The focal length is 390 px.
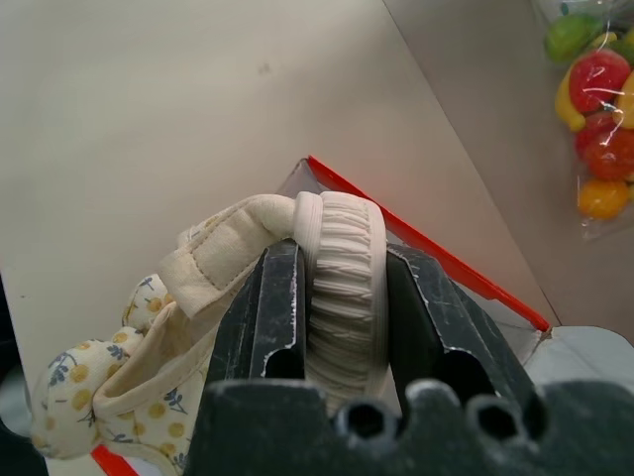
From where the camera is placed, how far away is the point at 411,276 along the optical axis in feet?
0.246

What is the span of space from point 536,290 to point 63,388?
0.246 m

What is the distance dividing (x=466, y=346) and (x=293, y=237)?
1.87 inches

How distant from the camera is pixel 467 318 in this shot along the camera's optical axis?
0.066 metres

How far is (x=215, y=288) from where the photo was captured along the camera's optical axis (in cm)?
11.1

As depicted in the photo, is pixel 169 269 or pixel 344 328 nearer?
pixel 344 328

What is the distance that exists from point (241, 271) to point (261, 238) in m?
0.011

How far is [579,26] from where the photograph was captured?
23.4 centimetres

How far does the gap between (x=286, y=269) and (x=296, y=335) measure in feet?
0.060

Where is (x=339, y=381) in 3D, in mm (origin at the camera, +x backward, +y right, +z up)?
(-86, 6, -32)

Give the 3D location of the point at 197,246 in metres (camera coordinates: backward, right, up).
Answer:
(-0.114, -0.033, -0.002)

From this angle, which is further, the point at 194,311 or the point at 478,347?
the point at 194,311

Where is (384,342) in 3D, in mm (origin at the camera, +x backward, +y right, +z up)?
(-83, 16, -22)

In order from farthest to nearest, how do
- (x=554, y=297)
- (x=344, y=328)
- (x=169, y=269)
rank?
1. (x=554, y=297)
2. (x=169, y=269)
3. (x=344, y=328)

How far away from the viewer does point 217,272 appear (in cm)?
11.1

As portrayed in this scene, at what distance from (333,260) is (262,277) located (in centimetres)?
1.9

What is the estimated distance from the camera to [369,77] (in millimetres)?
293

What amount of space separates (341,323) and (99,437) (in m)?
0.111

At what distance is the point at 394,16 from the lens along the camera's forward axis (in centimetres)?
30.2

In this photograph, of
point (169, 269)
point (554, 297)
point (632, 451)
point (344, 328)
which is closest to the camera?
point (632, 451)

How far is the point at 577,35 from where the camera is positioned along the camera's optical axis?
236mm

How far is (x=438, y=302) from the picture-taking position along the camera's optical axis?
0.223 ft

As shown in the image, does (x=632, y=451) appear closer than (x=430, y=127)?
Yes
